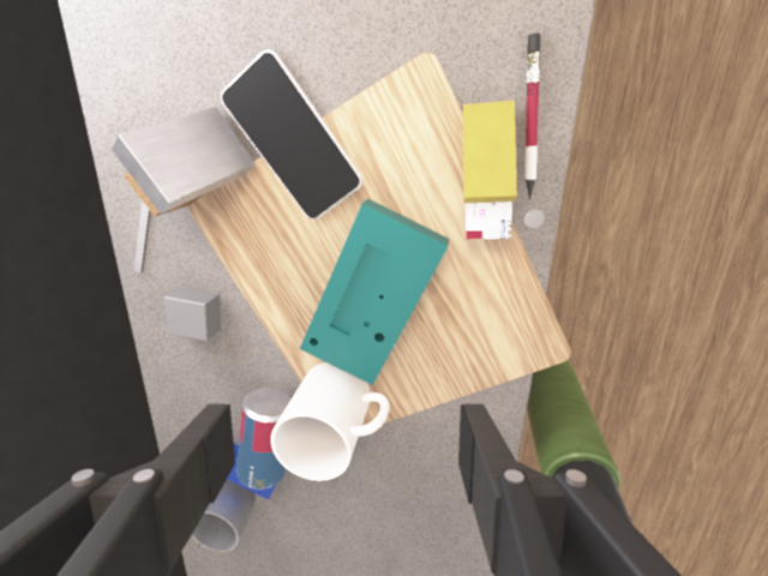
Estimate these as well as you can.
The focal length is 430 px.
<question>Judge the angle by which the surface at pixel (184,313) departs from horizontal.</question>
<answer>0 deg.</answer>
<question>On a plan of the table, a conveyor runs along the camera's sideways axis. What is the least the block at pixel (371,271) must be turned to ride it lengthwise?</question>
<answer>65 deg.</answer>
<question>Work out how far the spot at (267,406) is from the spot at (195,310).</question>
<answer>0.148 meters.</answer>
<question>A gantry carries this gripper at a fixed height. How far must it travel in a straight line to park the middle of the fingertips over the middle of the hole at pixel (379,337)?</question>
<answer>0.135 meters.</answer>
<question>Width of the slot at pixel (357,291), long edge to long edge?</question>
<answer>0.025 meters.</answer>
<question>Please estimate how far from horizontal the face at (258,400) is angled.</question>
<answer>90 deg.</answer>
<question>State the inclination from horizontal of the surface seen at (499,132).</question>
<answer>31 deg.</answer>
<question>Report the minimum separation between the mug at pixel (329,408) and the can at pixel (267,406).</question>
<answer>0.005 meters.</answer>
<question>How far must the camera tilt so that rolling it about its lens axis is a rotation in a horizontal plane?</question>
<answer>23 deg.</answer>
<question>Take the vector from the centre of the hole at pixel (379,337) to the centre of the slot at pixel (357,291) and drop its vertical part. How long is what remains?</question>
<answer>0.059 meters.</answer>
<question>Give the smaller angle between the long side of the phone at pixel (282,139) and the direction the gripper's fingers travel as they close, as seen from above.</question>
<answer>54 deg.</answer>
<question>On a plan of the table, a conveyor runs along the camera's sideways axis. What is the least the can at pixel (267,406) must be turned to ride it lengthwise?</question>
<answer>78 deg.</answer>
